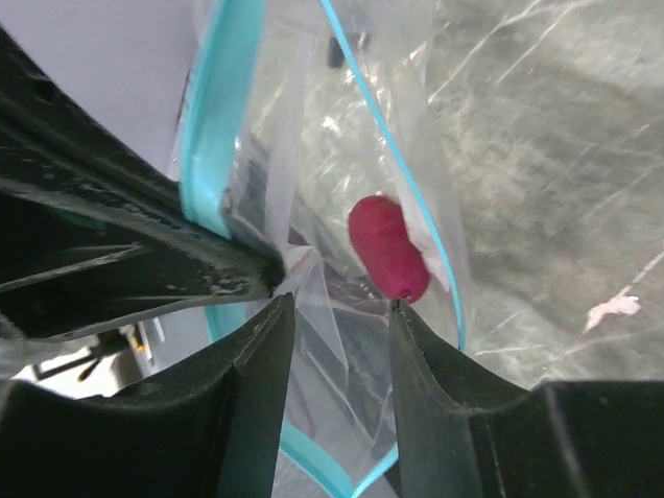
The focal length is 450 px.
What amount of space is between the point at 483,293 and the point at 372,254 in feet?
0.273

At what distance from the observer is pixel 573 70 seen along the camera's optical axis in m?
0.252

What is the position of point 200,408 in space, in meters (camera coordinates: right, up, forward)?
(-0.018, -0.022, 0.064)

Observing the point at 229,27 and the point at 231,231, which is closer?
the point at 229,27

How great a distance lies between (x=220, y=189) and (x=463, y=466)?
95 millimetres

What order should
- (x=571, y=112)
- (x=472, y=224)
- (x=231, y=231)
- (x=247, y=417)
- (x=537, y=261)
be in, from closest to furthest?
1. (x=247, y=417)
2. (x=231, y=231)
3. (x=571, y=112)
4. (x=537, y=261)
5. (x=472, y=224)

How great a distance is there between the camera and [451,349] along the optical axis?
0.096m

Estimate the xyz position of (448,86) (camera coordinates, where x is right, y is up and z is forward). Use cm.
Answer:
(8.3, 11.6, 31.8)

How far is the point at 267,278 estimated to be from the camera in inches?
5.36

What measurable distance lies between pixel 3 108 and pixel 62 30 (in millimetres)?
502

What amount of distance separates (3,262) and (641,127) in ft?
0.929

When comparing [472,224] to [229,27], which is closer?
[229,27]

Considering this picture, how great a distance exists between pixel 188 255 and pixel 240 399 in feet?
0.194

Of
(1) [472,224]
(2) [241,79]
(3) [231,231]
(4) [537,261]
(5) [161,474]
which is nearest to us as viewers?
(5) [161,474]

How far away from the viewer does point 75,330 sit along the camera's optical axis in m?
0.145

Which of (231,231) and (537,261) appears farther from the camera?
(537,261)

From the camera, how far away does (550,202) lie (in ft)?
0.884

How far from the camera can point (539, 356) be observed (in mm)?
283

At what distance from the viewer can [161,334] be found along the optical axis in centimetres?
79.7

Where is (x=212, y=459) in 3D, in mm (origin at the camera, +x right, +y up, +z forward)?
(-18, -31, 68)

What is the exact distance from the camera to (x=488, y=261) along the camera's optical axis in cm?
30.6

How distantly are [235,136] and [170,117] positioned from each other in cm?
60.2

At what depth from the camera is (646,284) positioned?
0.765 feet
